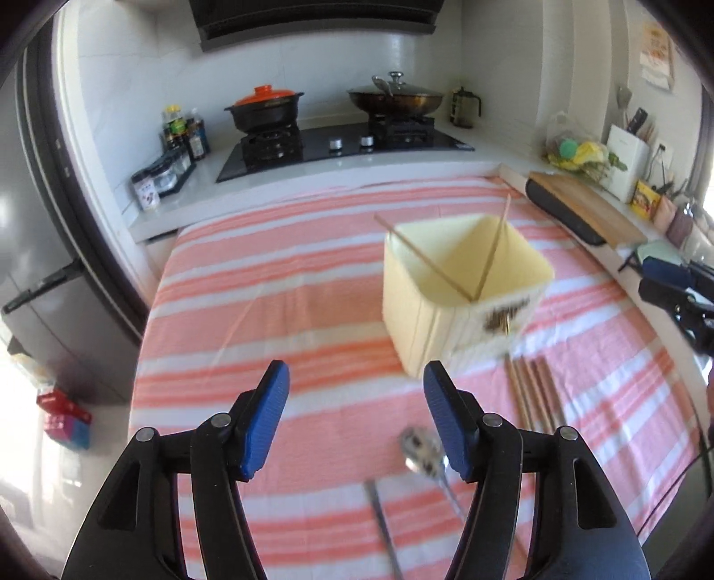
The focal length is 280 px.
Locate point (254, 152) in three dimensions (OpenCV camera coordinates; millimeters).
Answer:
(-297, -425, 702)

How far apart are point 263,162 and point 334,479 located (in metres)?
0.740

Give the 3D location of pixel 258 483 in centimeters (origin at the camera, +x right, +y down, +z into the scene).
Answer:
(-9.7, 19.1, 21.9)

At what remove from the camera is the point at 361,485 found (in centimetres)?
22.0

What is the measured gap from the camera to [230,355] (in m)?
0.325

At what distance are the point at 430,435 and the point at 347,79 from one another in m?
1.191

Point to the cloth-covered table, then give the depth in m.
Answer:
(277, 285), 0.409 m

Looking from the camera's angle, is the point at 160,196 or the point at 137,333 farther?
the point at 137,333

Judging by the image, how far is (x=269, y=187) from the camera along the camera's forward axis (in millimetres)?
569

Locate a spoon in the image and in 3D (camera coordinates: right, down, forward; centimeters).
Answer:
(424,450), at (7.1, 15.7, 24.0)

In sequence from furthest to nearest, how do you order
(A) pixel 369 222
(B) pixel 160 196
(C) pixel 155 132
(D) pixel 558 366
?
(C) pixel 155 132, (B) pixel 160 196, (A) pixel 369 222, (D) pixel 558 366

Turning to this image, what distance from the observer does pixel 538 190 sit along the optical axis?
0.541 m

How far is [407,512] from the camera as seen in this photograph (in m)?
0.198

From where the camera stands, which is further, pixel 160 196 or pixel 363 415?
pixel 160 196

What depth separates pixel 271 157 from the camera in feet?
2.273

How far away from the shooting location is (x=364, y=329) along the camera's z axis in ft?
1.146

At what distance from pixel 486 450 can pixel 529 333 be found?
0.334 m

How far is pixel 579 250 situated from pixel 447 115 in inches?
36.92

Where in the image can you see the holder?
(464, 290)

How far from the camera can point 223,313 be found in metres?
0.374
